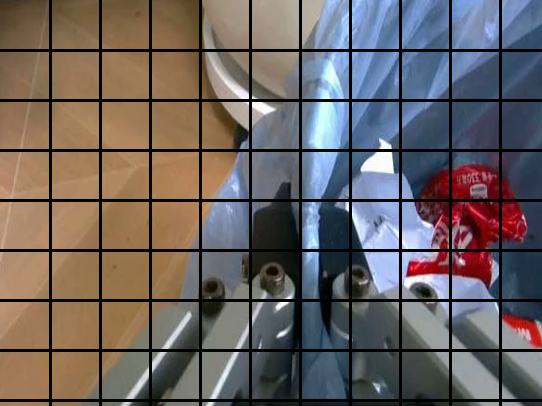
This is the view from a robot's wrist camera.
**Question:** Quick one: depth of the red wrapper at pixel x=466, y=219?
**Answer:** Around 8.3 in.

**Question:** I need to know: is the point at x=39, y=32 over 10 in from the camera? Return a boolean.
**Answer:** True

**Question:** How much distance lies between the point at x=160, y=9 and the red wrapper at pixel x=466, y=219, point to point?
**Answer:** Around 29.2 in.

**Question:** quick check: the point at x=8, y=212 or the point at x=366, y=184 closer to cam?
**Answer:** The point at x=366, y=184.

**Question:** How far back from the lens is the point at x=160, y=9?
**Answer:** Around 28.4 in.

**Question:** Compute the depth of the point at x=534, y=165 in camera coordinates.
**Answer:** Around 7.9 in.

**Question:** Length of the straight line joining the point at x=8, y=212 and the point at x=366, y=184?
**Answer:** Around 23.2 in.

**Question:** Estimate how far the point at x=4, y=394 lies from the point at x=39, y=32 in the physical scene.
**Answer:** Around 22.6 in.

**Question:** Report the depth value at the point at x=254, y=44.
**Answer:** Around 15.3 in.

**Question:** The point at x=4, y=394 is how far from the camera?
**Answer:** Around 15.9 in.

